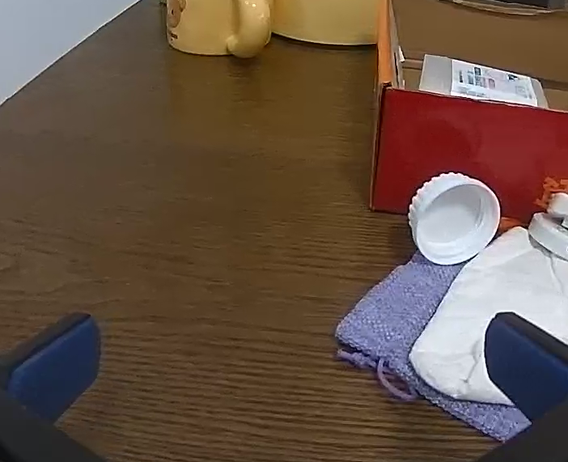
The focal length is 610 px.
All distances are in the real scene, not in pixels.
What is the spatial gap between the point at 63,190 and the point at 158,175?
5.6 cm

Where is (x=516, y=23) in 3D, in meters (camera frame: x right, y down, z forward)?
(0.192, -0.168, 0.451)

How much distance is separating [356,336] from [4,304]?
15.4 cm

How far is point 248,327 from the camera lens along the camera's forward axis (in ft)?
0.817

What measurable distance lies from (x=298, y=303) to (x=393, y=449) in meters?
0.082

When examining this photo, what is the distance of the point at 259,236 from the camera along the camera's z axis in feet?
0.978

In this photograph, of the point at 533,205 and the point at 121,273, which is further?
the point at 533,205

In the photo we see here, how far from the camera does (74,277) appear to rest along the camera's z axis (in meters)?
0.268

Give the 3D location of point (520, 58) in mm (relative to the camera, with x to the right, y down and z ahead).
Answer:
(200, -143, 468)

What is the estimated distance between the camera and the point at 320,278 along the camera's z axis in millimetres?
275

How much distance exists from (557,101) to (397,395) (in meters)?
0.337

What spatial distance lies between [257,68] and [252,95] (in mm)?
56

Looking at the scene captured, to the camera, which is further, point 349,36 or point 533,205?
point 349,36

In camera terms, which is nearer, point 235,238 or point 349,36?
point 235,238

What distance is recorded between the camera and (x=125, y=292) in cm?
26.2

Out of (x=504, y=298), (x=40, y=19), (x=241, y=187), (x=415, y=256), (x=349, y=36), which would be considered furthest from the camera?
(x=40, y=19)

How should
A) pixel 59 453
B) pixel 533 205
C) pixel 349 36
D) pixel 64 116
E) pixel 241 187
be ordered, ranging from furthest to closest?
pixel 349 36 → pixel 64 116 → pixel 241 187 → pixel 533 205 → pixel 59 453

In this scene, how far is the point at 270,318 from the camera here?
0.254 metres

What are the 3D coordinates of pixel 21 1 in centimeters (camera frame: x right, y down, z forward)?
(-40.7, -34.4, 81.9)

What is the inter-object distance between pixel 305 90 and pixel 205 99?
77 mm

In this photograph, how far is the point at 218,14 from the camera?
1.549ft

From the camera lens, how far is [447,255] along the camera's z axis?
0.264 meters

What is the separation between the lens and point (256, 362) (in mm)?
234
